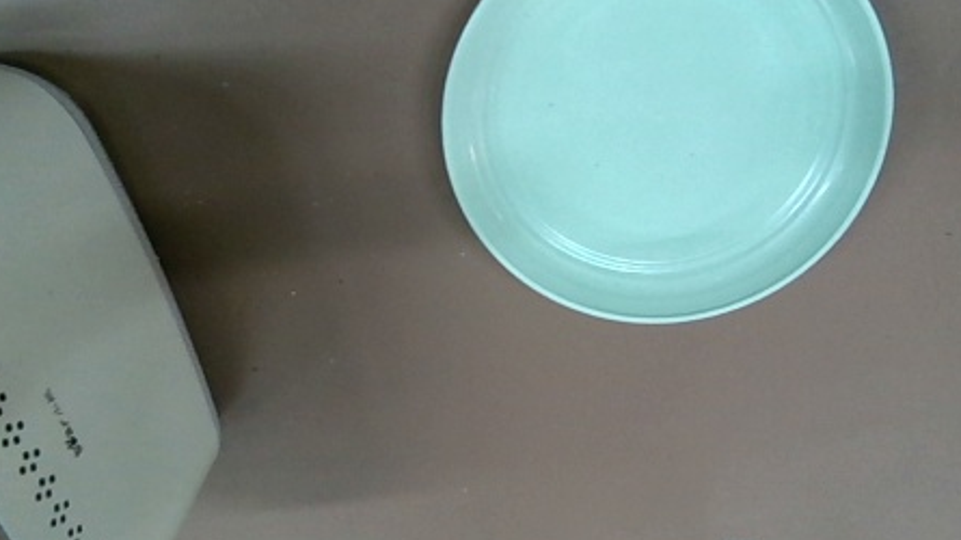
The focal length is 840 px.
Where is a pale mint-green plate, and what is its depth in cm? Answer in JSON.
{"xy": [668, 109], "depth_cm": 38.6}
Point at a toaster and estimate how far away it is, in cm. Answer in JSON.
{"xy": [26, 417], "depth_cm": 30.7}
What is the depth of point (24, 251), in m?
0.320
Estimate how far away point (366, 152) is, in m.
0.404
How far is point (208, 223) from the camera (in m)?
0.422
